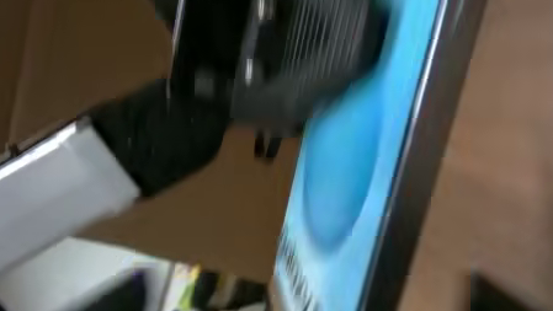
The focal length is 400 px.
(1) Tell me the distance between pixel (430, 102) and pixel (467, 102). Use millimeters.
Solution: 338
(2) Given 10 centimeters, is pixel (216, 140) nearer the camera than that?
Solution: no
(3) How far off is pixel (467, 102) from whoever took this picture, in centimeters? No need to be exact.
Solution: 36
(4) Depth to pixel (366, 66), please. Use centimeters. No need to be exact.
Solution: 8
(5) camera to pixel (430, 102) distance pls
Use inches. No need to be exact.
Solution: 2
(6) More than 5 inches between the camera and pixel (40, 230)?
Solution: yes
